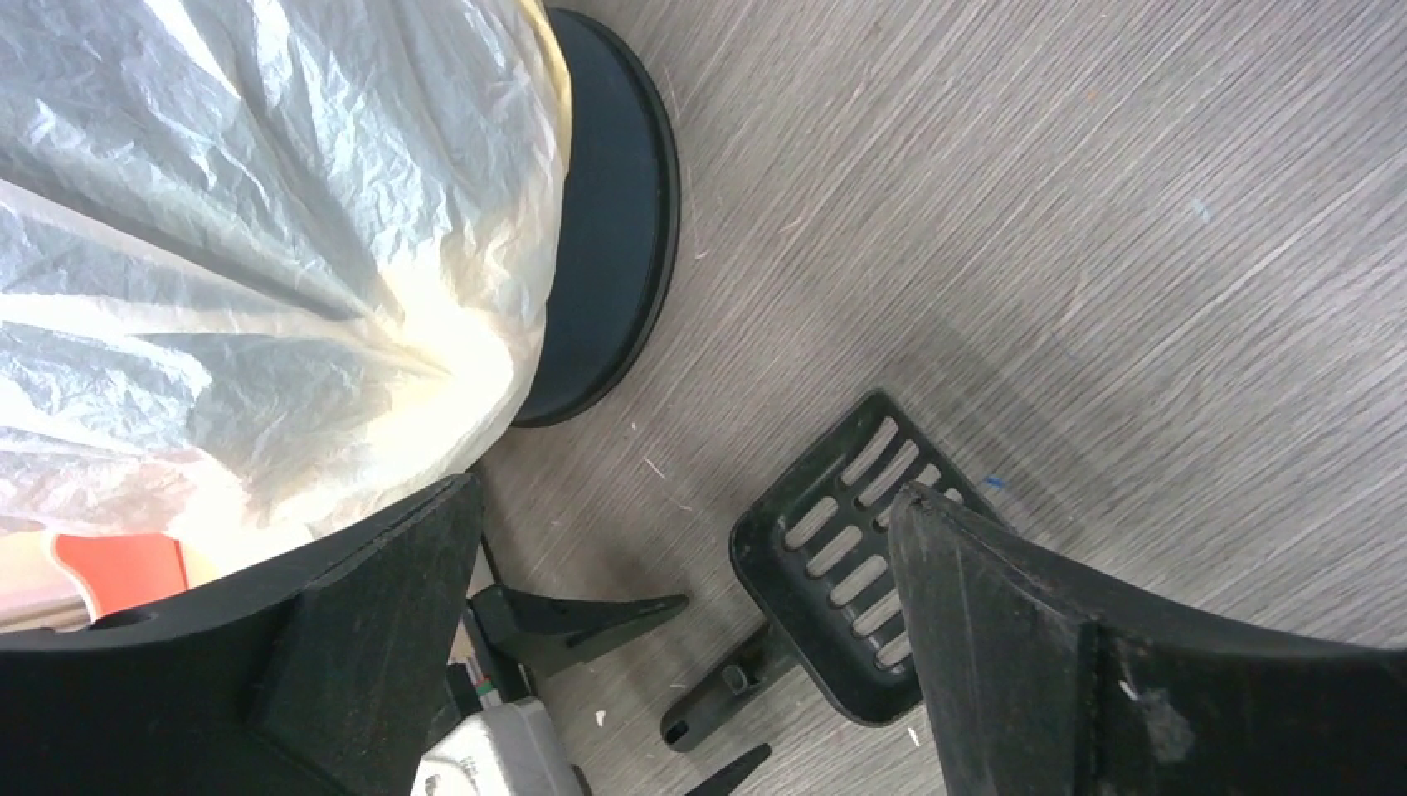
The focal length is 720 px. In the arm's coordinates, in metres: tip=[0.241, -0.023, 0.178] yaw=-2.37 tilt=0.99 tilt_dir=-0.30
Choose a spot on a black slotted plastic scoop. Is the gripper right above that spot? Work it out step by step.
Black slotted plastic scoop: pixel (808, 546)
Where the gripper would land: (938, 432)
Offset right in the picture ≈ -0.058 m
Offset up in the picture ≈ -0.054 m
Picture right, in the arm's axes = (cos(yaw), sin(yaw)) = (cos(-2.37), sin(-2.37)) = (-0.717, -0.697)
Picture up, in the arm's axes = (-sin(yaw), cos(yaw)) = (0.697, -0.717)
Move = offset right * picture right + offset up * picture up = -0.058 * (-0.717, -0.697) + (-0.054) * (0.697, -0.717) = (0.004, 0.079) m
New position = tip + move = (0.241, -0.023) + (0.004, 0.079) = (0.245, 0.056) m
Distance to move = sqrt(0.004^2 + 0.079^2) = 0.079 m
Lined up (within 0.02 m)? 0.079 >= 0.02, so no
